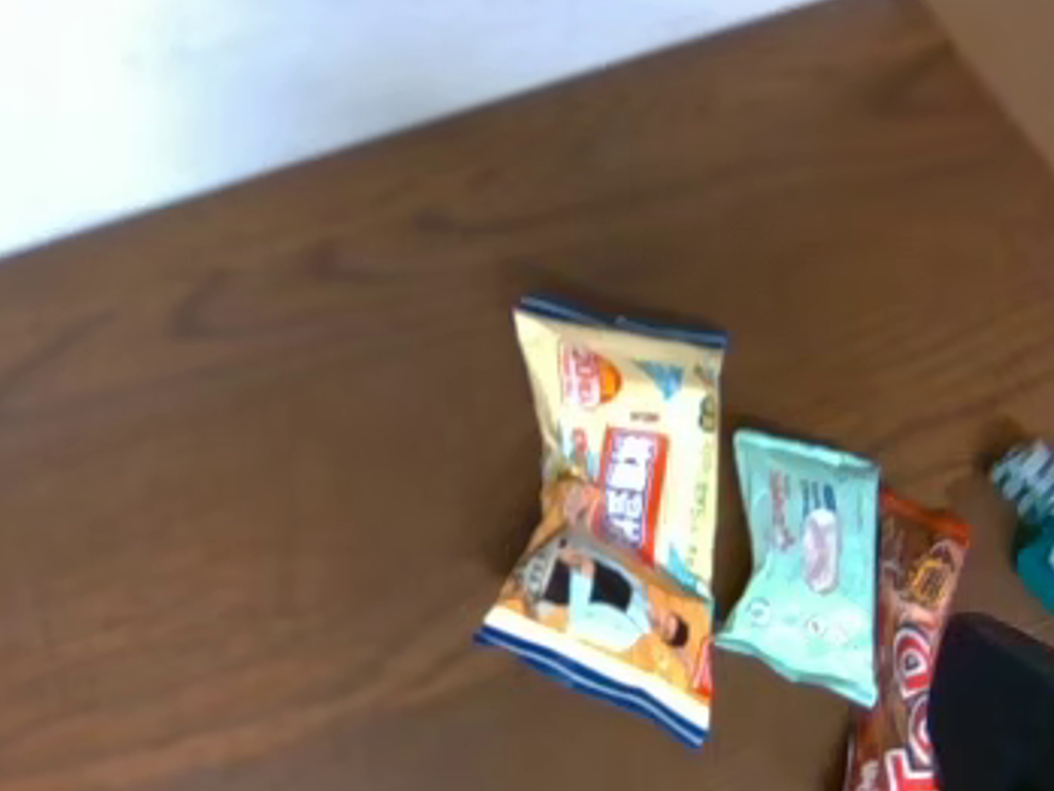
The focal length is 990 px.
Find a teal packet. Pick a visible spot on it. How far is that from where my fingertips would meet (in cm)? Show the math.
Where the fingertips would meet: at (400, 723), depth ≈ 9.5 cm
Teal packet: at (798, 625), depth ≈ 48.9 cm
Ahead = object depth - fingertip depth = 48.9 - 9.5 = 39.4 cm
Right of the fingertips ≈ 19.7 cm
Down from the fingertips ≈ 9.7 cm
Total distance = √(ahead² + right² + down²) = √(39.4² + 19.7² + 9.7²) = 45.1 cm
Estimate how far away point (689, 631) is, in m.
0.485
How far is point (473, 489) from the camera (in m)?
0.559
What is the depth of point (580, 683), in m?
0.474
